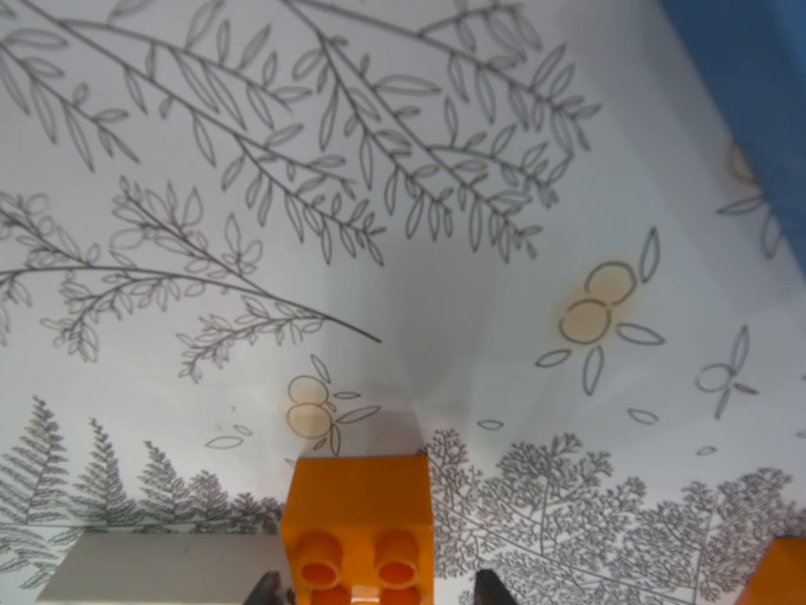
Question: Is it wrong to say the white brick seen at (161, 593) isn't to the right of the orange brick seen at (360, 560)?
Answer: No.

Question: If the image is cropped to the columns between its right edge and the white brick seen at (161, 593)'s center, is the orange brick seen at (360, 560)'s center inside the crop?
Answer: Yes.

